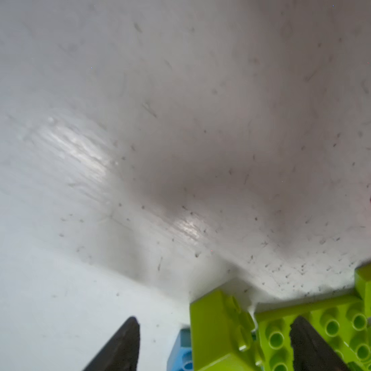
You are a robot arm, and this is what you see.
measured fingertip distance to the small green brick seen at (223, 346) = 1 cm
